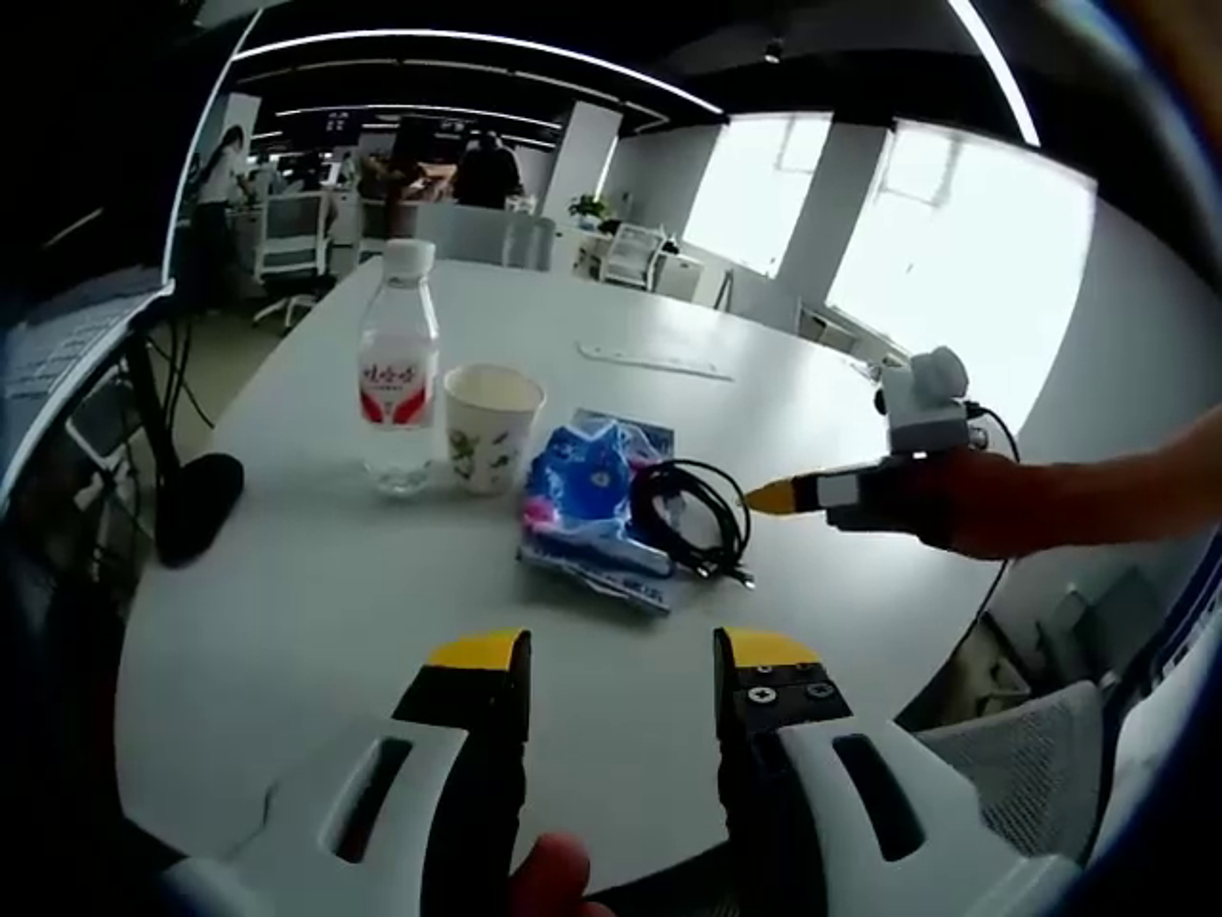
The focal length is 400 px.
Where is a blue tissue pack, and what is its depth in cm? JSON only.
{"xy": [592, 501], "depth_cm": 29.7}
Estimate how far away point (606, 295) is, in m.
0.974
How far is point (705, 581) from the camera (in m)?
0.283
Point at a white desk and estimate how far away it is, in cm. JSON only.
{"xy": [287, 574], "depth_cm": 17.4}
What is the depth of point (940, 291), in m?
1.884
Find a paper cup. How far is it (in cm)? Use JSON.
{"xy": [491, 426], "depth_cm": 25.0}
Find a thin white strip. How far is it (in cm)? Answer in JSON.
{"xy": [655, 362], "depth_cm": 64.5}
